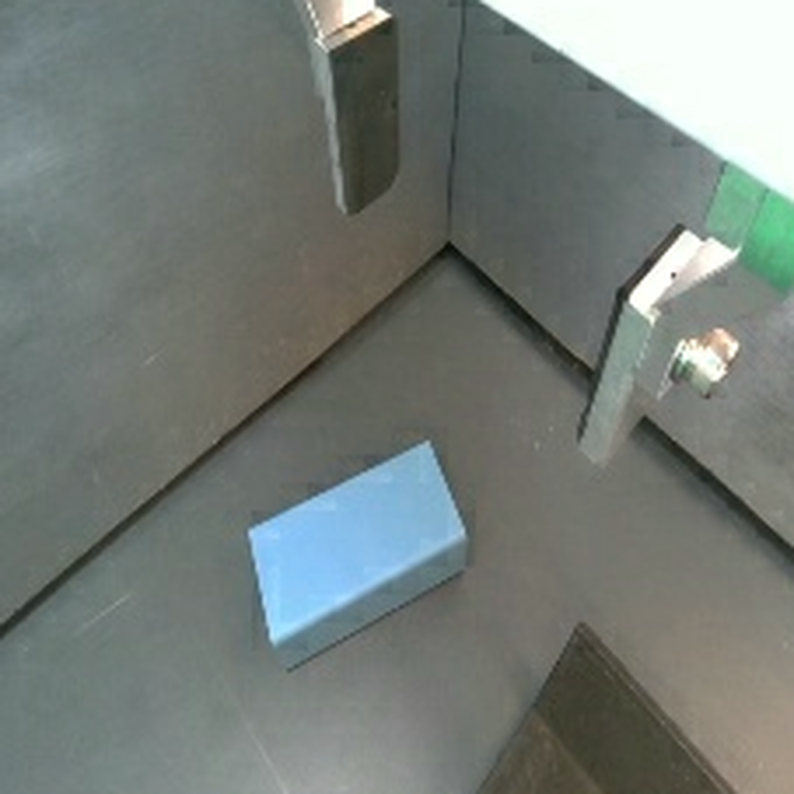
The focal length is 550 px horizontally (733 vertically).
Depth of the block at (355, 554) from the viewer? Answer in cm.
Its depth is about 27.0 cm.
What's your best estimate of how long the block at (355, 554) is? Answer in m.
That's around 0.099 m.
